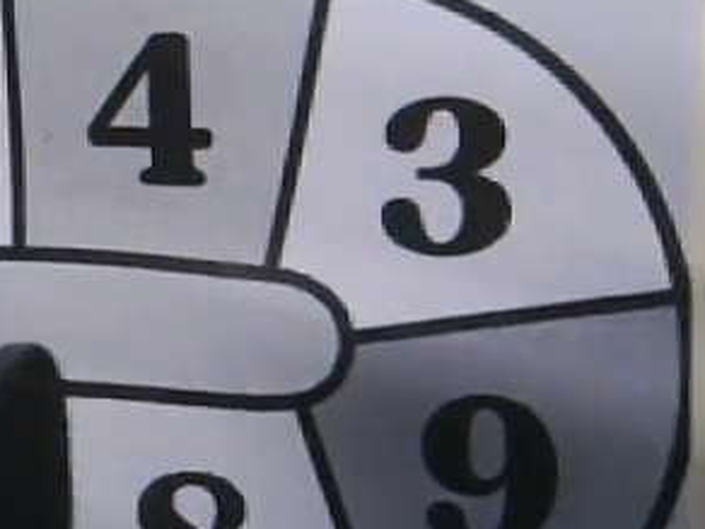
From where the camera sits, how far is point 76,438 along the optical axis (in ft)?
0.613

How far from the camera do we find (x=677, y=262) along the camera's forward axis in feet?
0.538

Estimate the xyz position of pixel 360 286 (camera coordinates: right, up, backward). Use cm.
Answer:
(0.1, -0.3, -17.4)

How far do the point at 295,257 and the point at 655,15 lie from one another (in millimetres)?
62

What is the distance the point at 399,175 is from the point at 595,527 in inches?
2.21

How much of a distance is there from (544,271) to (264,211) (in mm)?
42

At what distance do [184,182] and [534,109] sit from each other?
0.174 ft

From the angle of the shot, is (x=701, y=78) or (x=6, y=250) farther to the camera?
(x=6, y=250)

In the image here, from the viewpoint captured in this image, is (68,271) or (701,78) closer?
(701,78)

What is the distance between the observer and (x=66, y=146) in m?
0.182

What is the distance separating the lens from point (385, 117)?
17.0 centimetres

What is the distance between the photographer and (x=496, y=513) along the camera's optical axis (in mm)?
174

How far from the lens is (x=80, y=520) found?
18.8 centimetres

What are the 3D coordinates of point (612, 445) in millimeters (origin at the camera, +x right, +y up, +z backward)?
(36, -25, -169)

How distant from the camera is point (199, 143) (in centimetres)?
17.7

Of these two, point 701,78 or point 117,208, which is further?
point 117,208

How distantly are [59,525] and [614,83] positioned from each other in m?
0.092

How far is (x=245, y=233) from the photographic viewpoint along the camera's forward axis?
17.7 centimetres

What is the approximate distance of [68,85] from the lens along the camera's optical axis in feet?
0.591

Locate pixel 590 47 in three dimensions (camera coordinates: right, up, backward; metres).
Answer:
(0.033, 0.030, -0.162)

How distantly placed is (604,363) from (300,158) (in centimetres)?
5.2
